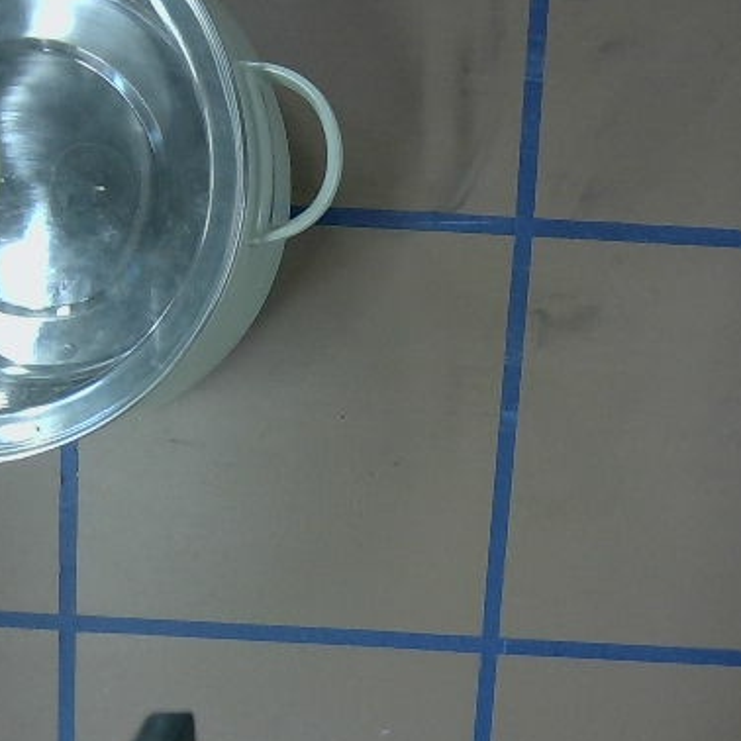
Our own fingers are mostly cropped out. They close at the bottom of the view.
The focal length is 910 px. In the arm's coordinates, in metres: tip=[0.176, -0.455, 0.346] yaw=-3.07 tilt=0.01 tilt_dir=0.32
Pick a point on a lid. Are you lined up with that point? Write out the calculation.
Lid: pixel (8, 302)
Where the gripper would land: (428, 435)
Error right in the picture ≈ -0.182 m
Error up in the picture ≈ 0.077 m
Picture right, in the arm's axes = (cos(yaw), sin(yaw)) = (cos(-3.07), sin(-3.07)) = (-0.997, -0.072)
Picture up, in the arm's axes = (-sin(yaw), cos(yaw)) = (0.072, -0.997)
Move = error right * picture right + error up * picture up = -0.182 * (-0.997, -0.072) + 0.077 * (0.072, -0.997) = (0.187, -0.064) m
Goal = tip + move = (0.176, -0.455) + (0.187, -0.064) = (0.363, -0.519) m
Distance to move = sqrt(0.187^2 + (-0.064)^2) = 0.198 m
Lined up (within 0.02 m)? 0.198 >= 0.02, so no
